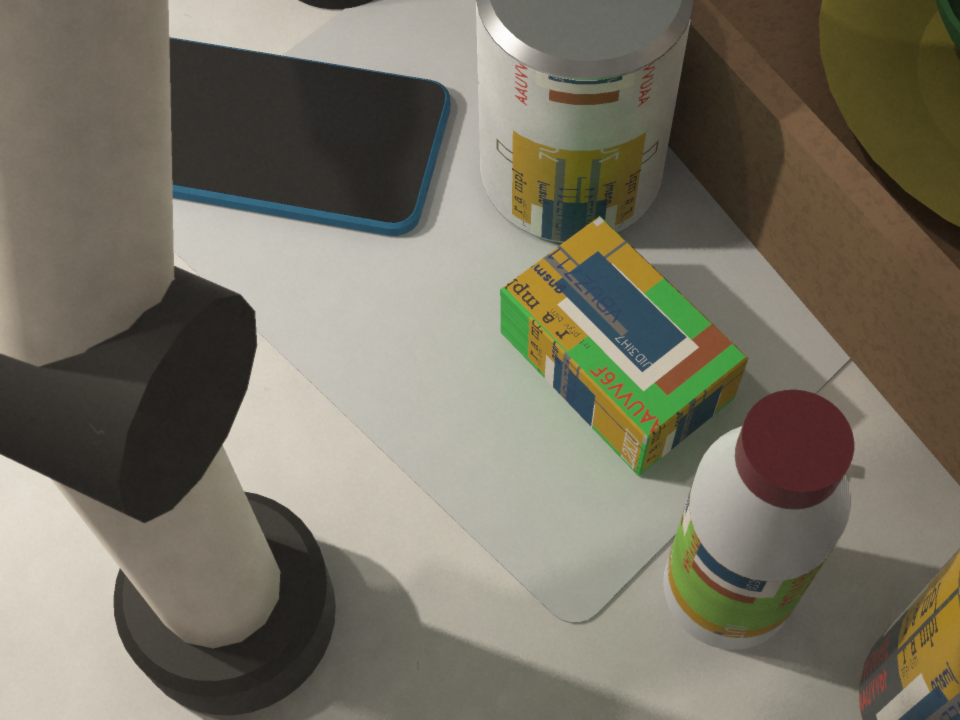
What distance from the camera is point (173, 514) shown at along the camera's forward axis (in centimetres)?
34.1

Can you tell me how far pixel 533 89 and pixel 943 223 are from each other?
0.188m

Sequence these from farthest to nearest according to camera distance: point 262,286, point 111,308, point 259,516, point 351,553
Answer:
1. point 262,286
2. point 351,553
3. point 259,516
4. point 111,308

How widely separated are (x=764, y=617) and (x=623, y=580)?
6.0 cm

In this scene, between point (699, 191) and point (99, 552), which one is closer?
point (99, 552)

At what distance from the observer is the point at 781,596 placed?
419 mm

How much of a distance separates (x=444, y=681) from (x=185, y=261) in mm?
197

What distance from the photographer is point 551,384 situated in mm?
515

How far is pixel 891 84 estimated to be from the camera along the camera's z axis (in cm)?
56.3

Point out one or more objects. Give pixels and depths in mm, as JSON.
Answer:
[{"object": "phone", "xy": [303, 137], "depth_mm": 560}, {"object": "box", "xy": [620, 344], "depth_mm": 485}]

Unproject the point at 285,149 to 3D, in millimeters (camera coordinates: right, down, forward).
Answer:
(-79, -86, 558)

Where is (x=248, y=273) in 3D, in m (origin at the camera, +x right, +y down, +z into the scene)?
(-0.091, -0.034, 0.541)

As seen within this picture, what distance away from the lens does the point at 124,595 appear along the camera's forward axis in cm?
44.7

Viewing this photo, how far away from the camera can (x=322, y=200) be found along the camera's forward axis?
0.546 metres

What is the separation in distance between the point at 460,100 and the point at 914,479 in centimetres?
23.9

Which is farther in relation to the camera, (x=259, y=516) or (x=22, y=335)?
(x=259, y=516)

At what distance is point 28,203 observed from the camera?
24.7 centimetres

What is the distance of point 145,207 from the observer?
0.853 ft
